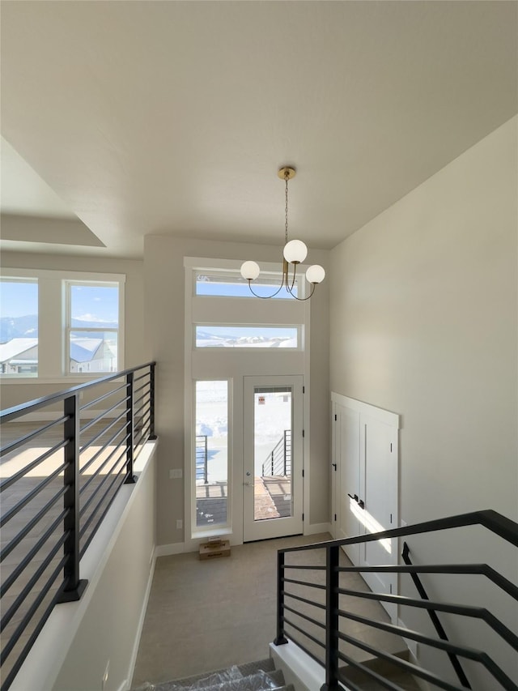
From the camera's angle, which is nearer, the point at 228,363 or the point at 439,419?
the point at 439,419

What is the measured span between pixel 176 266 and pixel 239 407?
2033 mm

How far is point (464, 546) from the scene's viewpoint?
1956mm

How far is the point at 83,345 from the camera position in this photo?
4.42 m

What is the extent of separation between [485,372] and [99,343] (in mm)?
4805

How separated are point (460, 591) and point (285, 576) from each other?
6.31 ft

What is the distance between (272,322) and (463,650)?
134 inches

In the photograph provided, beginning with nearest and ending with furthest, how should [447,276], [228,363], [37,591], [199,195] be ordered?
[37,591]
[447,276]
[199,195]
[228,363]

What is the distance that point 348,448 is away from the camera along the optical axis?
3543 millimetres

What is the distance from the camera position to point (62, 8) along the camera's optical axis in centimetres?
118

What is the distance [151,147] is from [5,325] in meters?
3.78

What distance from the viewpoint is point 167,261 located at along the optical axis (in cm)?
365

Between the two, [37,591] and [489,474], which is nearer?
[37,591]

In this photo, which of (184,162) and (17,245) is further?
(17,245)

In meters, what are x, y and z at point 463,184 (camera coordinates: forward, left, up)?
(2.02, -1.45, 1.15)

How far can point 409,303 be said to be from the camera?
2531 mm

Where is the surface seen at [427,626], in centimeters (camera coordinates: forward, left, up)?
(225, -134, -223)

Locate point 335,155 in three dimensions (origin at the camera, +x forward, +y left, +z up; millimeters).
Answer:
(2061, -556, 1377)

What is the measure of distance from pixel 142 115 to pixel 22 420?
15.3 ft

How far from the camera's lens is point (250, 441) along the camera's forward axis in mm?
3875

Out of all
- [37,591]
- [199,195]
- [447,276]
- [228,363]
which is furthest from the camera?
[228,363]

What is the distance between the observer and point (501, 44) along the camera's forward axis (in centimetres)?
131

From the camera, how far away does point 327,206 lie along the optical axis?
285 cm
